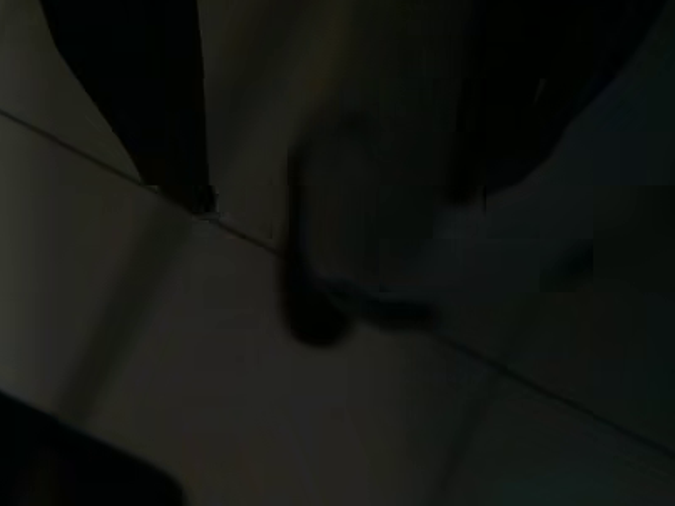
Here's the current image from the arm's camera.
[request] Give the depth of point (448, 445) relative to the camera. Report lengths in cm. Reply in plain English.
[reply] In this image, the depth of point (448, 445) is roughly 67.8 cm.
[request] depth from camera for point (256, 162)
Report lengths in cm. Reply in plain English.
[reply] The distance from the camera to point (256, 162) is 67.5 cm.
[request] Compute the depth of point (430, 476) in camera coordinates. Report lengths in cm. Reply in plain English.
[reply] The depth of point (430, 476) is 67.2 cm.
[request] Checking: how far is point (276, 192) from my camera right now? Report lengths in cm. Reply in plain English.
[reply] Point (276, 192) appears at a camera distance of 67.2 cm.
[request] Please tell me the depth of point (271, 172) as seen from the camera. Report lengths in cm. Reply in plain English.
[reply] Point (271, 172) appears at a camera distance of 67.4 cm.
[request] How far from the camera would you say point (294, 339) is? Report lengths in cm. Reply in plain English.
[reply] From the lens, point (294, 339) is about 66.0 cm away.
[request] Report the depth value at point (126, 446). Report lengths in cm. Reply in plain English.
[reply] The z-distance from the camera to point (126, 446) is 62.3 cm.
